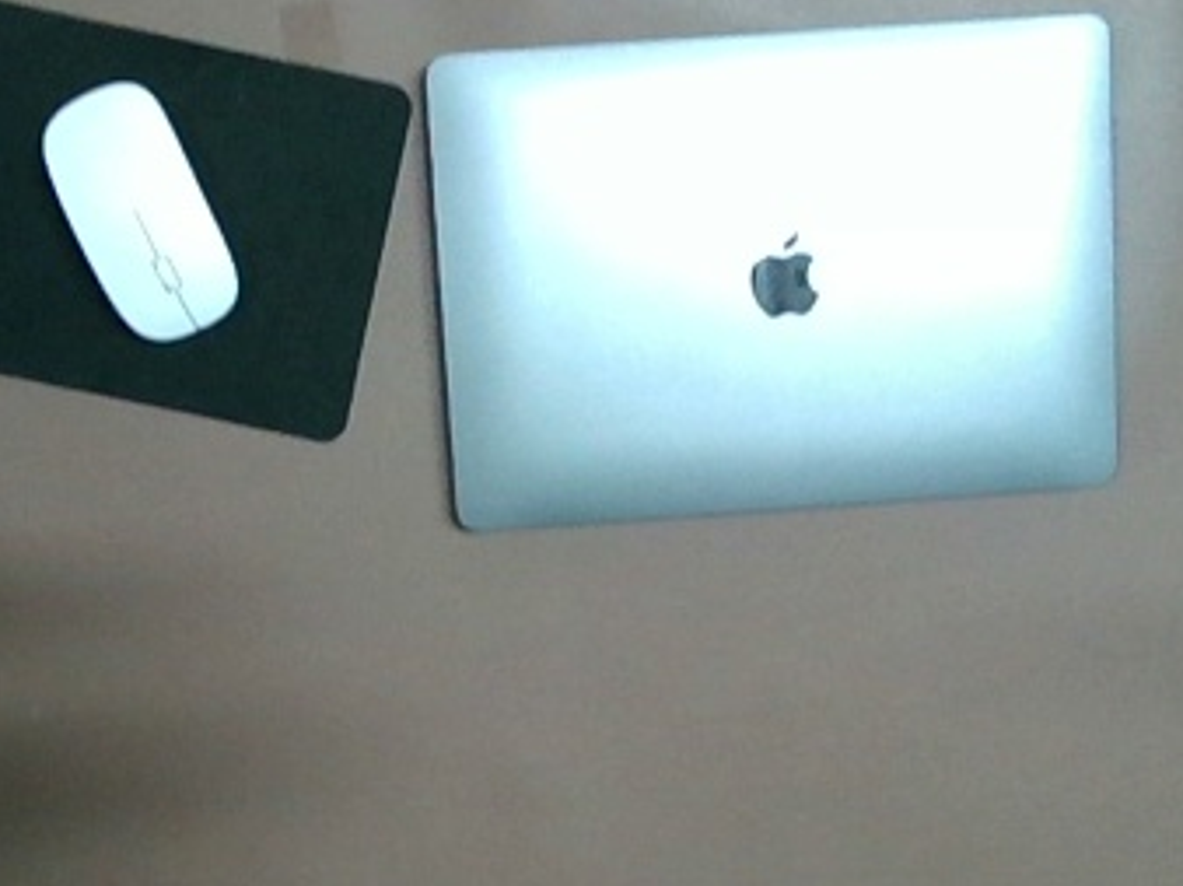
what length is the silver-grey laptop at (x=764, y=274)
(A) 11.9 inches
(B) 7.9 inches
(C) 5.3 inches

(A) 11.9 inches

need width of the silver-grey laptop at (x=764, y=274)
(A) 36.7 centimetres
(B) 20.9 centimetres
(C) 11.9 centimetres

(B) 20.9 centimetres

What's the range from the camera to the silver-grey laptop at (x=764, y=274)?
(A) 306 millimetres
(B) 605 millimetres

(B) 605 millimetres

